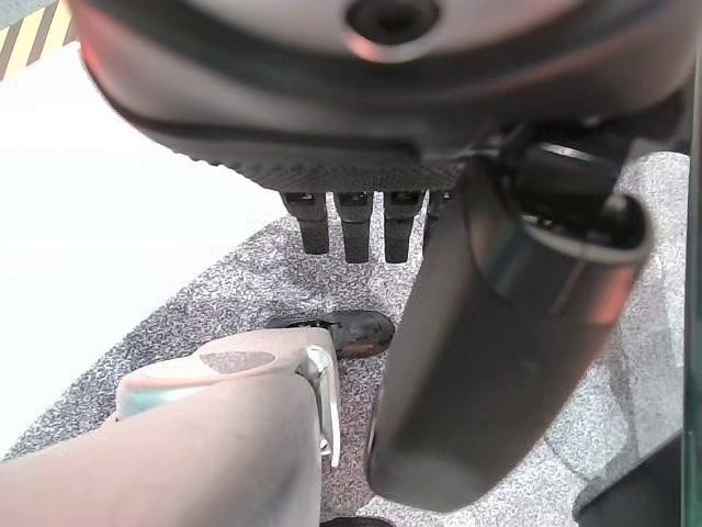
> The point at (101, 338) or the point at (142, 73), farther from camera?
The point at (101, 338)
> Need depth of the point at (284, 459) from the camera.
0.132 m
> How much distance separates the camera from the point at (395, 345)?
0.081 m
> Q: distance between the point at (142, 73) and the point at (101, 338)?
0.540 m
